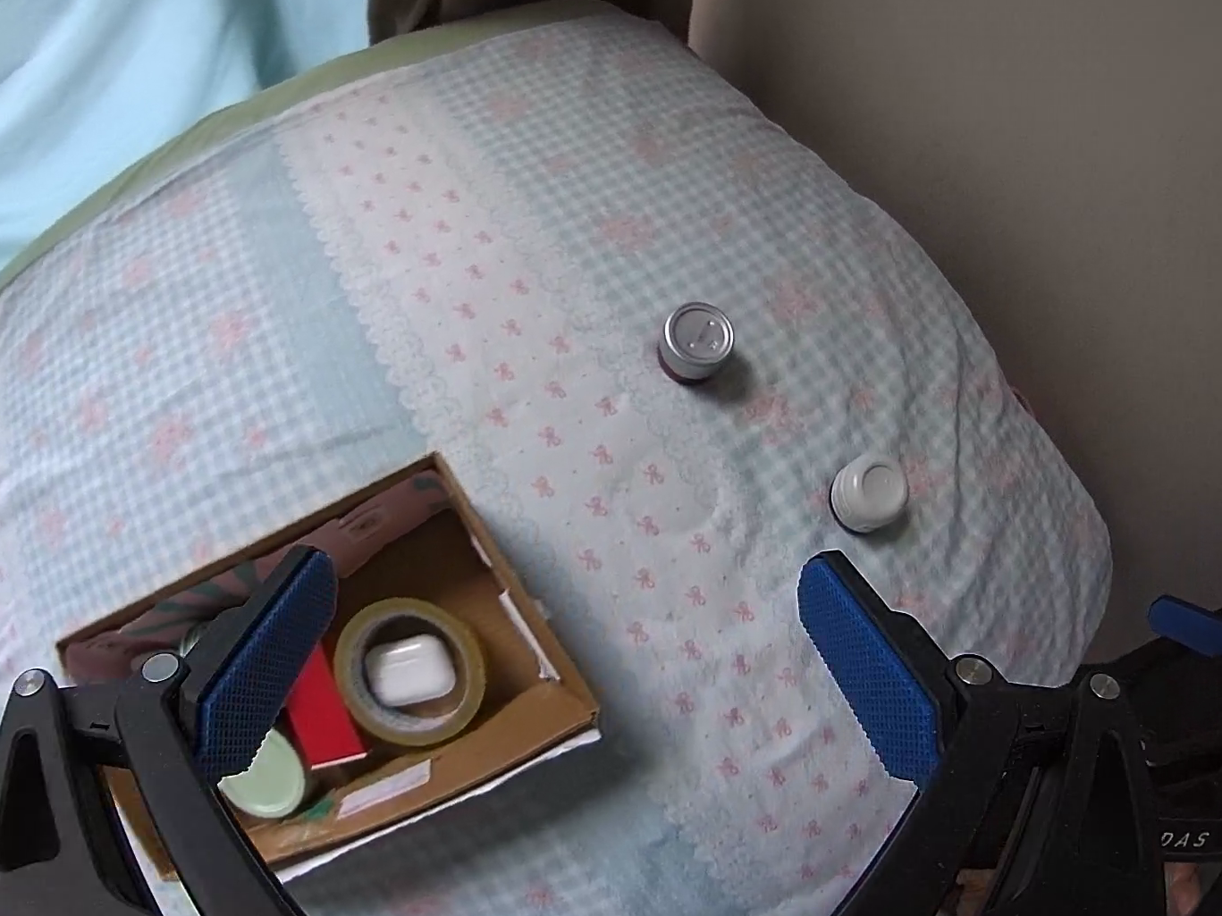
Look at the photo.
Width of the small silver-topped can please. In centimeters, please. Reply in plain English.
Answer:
For the small silver-topped can, the width is 6.2 centimetres.
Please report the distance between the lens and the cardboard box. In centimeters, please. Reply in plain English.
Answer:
Looking through the camera, the cardboard box is about 27.0 centimetres away.
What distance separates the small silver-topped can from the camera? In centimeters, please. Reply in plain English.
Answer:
From the lens, the small silver-topped can is about 39.3 centimetres away.
